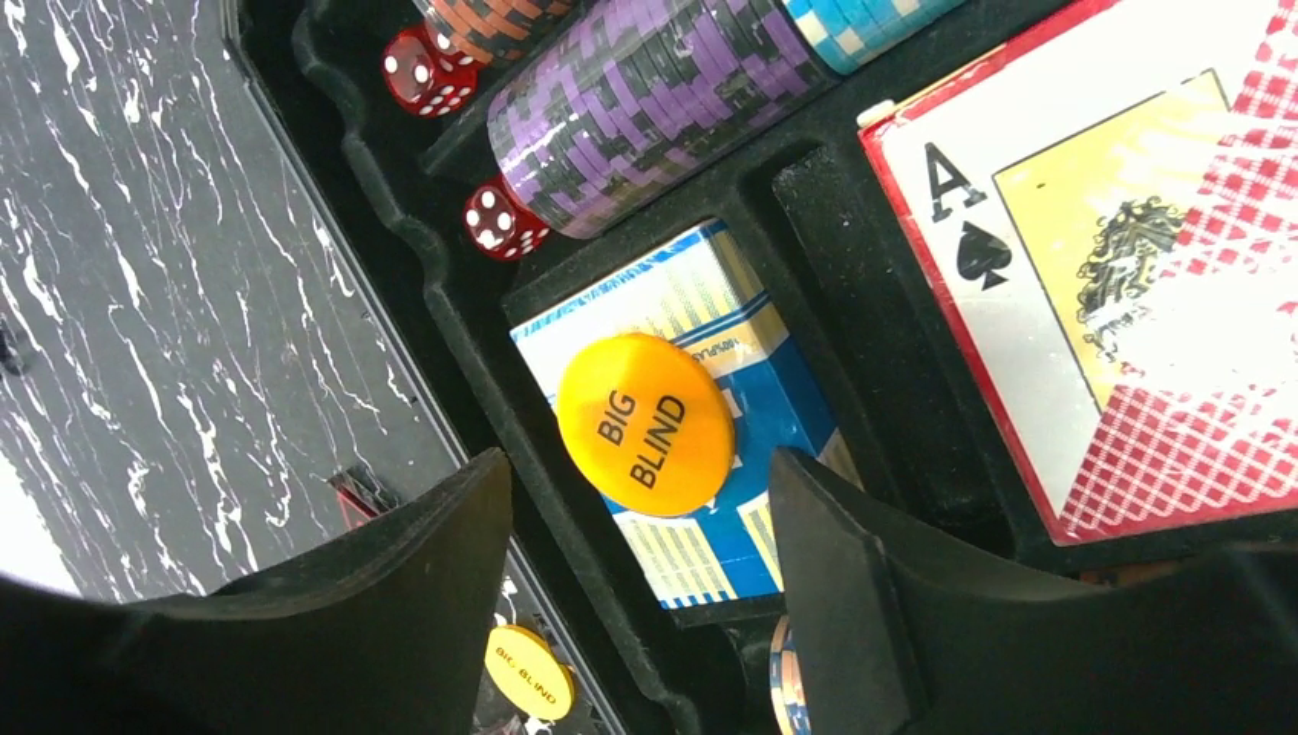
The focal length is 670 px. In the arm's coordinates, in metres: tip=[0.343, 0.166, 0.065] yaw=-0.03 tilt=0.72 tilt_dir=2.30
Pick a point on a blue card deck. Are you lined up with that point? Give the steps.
Blue card deck: at (773, 406)
Going straight down, the gripper lands at: (670, 435)
Gap right in the image ≈ 0.024 m
Gap up in the image ≈ 0.012 m
Image right, in the arm's axes = (cos(yaw), sin(yaw)) = (cos(-0.03), sin(-0.03)) = (1.000, -0.030)
Image up, in the arm's axes = (-sin(yaw), cos(yaw)) = (0.030, 1.000)
Move = gap right × image right + gap up × image up = 0.024 × (1.000, -0.030) + 0.012 × (0.030, 1.000) = (0.024, 0.011) m
New position = tip + move = (0.343, 0.166) + (0.024, 0.011) = (0.367, 0.177) m
Length of the move = √(0.024² + 0.011²) = 0.026 m
Lined up (within 0.02 m)? 0.026 ≥ 0.02, so no
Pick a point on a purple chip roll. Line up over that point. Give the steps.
Purple chip roll: at (658, 100)
Going straight down, the gripper lands at: (670, 435)
Gap right in the image ≈ 0.003 m
Gap up in the image ≈ 0.075 m
Image right, in the arm's axes = (cos(yaw), sin(yaw)) = (cos(-0.03), sin(-0.03)) = (1.000, -0.030)
Image up, in the arm's axes = (-sin(yaw), cos(yaw)) = (0.030, 1.000)
Move = gap right × image right + gap up × image up = 0.003 × (1.000, -0.030) + 0.075 × (0.030, 1.000) = (0.005, 0.075) m
New position = tip + move = (0.343, 0.166) + (0.005, 0.075) = (0.348, 0.241) m
Length of the move = √(0.005² + 0.075²) = 0.075 m
Already lined up (within 0.02 m)? 0.075 ≥ 0.02, so no
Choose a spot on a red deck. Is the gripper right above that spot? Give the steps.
Red deck: at (1119, 276)
Going straight down, the gripper lands at: (670, 435)
Gap right in the image ≈ 0.082 m
Gap up in the image ≈ 0.048 m
Image right, in the arm's axes = (cos(yaw), sin(yaw)) = (cos(-0.03), sin(-0.03)) = (1.000, -0.030)
Image up, in the arm's axes = (-sin(yaw), cos(yaw)) = (0.030, 1.000)
Move = gap right × image right + gap up × image up = 0.082 × (1.000, -0.030) + 0.048 × (0.030, 1.000) = (0.083, 0.046) m
New position = tip + move = (0.343, 0.166) + (0.083, 0.046) = (0.426, 0.212) m
Length of the move = √(0.083² + 0.046²) = 0.095 m
Lined up (within 0.02 m)? 0.095 ≥ 0.02, so no
